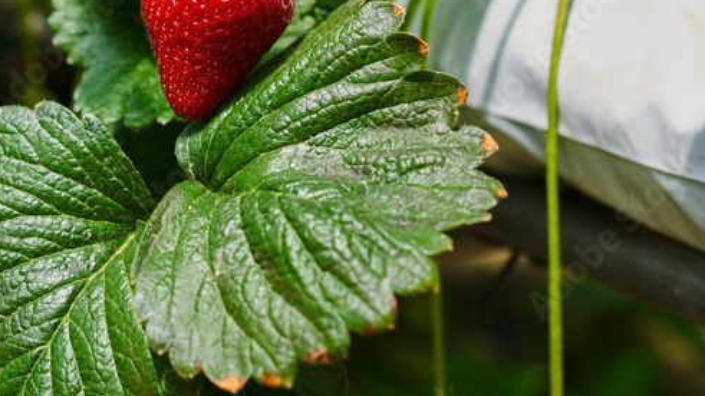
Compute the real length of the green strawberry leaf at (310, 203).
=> 7.8 cm
